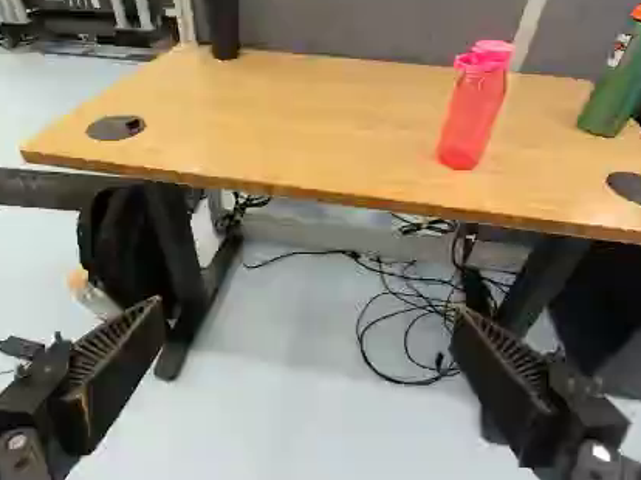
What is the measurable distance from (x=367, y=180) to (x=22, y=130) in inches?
92.06

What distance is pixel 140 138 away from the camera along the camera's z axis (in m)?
0.572

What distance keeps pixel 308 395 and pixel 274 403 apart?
91 millimetres

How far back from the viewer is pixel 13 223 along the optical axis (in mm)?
1446

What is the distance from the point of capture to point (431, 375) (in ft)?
3.443

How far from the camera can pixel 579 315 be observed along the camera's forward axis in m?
1.107

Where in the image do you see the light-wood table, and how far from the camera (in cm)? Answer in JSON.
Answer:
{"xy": [293, 121], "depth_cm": 65.4}

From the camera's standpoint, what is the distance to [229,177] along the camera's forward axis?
510mm

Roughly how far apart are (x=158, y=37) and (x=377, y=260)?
2.659 m

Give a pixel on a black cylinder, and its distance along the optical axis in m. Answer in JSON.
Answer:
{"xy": [220, 16], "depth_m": 0.803}

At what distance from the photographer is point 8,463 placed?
9.4cm

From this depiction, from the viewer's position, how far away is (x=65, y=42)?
302.4cm

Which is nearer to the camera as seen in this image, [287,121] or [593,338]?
[287,121]

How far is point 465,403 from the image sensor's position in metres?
0.997

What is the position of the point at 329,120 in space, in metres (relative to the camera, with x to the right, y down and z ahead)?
(0.015, -0.220, 0.667)

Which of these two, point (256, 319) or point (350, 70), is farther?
point (256, 319)

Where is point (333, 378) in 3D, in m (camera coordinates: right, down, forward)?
(0.034, 0.381, 1.027)

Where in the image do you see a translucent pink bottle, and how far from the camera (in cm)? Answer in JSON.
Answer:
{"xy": [476, 107], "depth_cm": 49.8}

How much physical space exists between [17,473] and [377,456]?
3.088 feet

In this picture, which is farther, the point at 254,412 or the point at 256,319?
the point at 256,319
